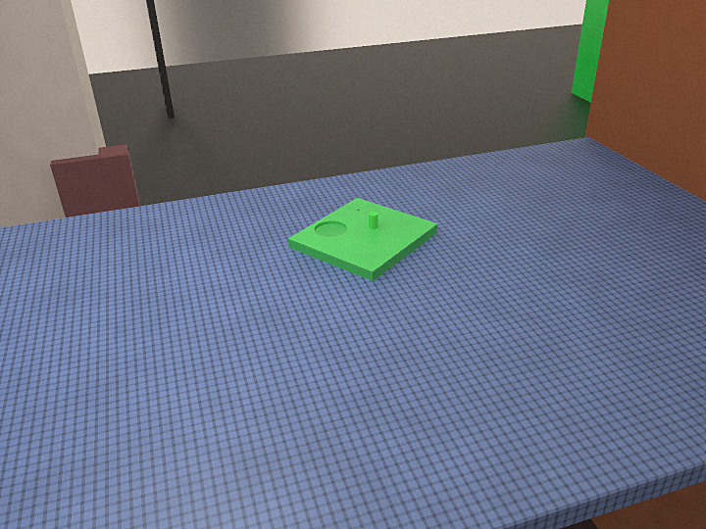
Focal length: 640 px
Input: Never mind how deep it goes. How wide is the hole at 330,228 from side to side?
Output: 1.9 inches
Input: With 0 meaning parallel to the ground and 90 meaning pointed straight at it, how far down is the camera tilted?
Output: 32 deg
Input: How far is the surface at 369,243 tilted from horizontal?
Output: 0 deg
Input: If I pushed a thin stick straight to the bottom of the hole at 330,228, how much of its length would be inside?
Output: 0.2 inches
